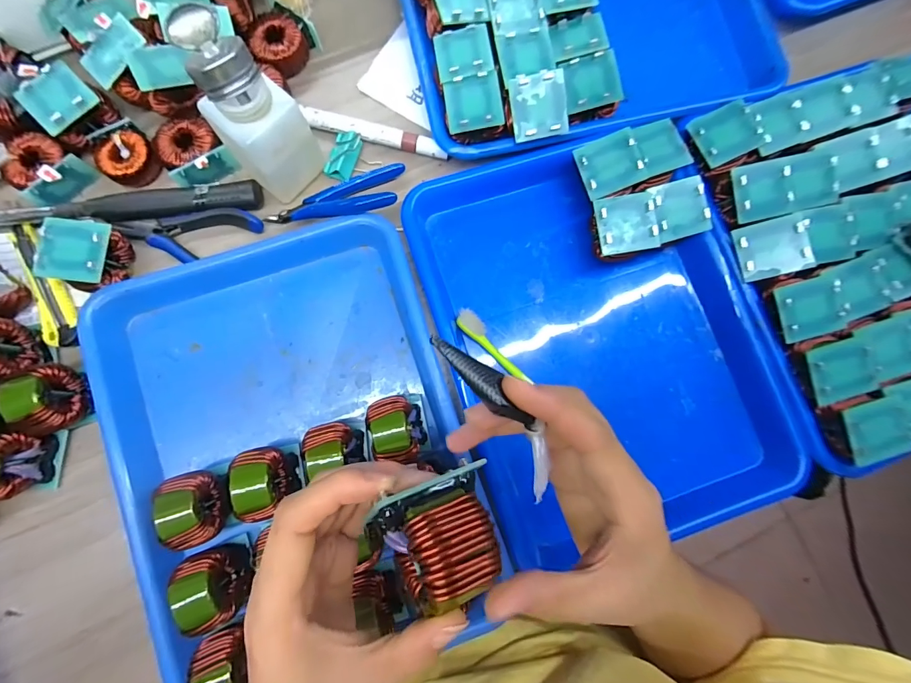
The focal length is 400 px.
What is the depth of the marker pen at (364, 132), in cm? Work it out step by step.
Edges: (303, 115), (442, 150)
Real size across the view ≈ 12.7 cm
Apparent size = √((442 - 303)² + (150 - 115)²) = 143 px
Depth = focal length × real size / apparent size = 400 × 12.7 / 143 = 35.5 cm
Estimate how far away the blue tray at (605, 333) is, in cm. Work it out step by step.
Edges: (549, 151), (675, 538)
Real size across the view ≈ 34.4 cm
Apparent size = √((675 - 549)² + (538 - 151)²) = 407 px
Depth = focal length × real size / apparent size = 400 × 34.4 / 407 = 33.8 cm
